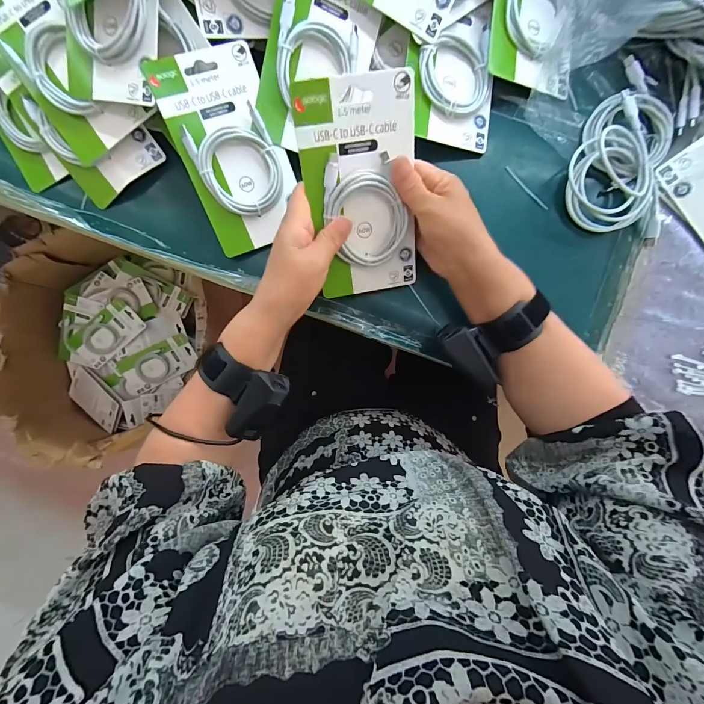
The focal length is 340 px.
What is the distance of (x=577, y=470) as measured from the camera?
288 mm

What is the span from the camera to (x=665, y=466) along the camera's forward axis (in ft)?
0.853

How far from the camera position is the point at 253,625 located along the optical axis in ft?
0.585

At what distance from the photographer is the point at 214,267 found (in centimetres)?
38.3

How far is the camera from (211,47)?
1.063 feet

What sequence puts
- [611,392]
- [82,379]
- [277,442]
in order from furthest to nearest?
[82,379] > [277,442] > [611,392]

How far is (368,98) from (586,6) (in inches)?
10.63

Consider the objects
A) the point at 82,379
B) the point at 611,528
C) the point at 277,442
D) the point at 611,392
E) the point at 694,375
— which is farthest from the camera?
the point at 82,379

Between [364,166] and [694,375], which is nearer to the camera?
[364,166]

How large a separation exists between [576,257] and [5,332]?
110.0 cm

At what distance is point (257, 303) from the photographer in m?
0.301

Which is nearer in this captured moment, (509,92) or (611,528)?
(611,528)

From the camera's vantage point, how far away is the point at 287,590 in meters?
0.197

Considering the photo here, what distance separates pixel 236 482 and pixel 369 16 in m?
0.486

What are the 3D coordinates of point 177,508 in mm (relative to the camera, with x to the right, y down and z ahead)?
(-150, 134, 290)

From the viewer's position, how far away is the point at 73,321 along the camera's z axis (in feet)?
2.933

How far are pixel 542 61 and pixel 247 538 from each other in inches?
20.28

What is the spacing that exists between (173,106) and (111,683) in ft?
1.416

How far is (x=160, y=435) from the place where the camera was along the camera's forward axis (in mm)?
322

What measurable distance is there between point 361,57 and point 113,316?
0.846 metres

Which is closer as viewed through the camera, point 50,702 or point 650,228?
point 50,702

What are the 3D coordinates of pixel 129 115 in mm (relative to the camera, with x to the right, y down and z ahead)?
(-230, -244, 349)

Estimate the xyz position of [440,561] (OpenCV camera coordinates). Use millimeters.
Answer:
(56, 133, 215)
